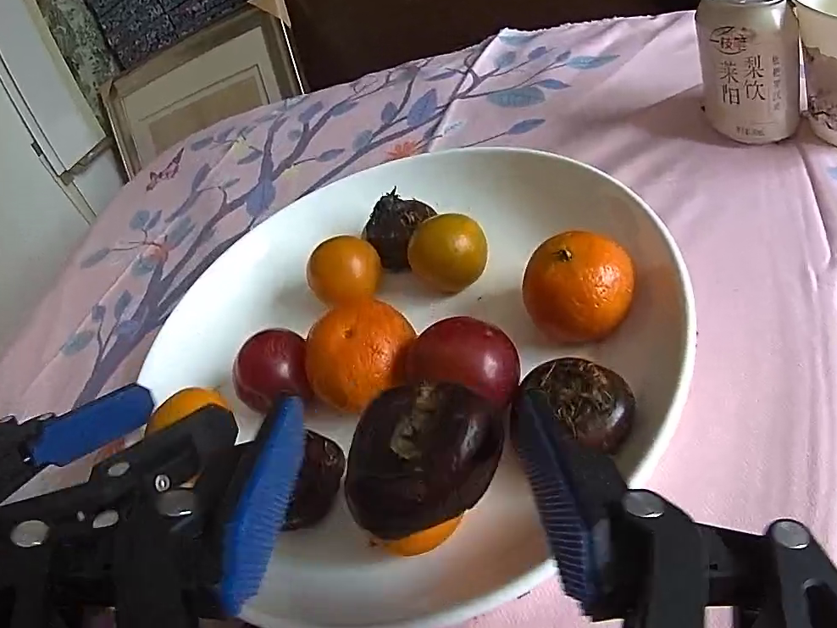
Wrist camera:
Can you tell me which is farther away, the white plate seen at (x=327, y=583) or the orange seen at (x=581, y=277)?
orange
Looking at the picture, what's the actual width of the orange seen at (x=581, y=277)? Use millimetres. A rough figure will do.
42
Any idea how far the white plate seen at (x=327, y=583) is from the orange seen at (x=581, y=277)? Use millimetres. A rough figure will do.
141
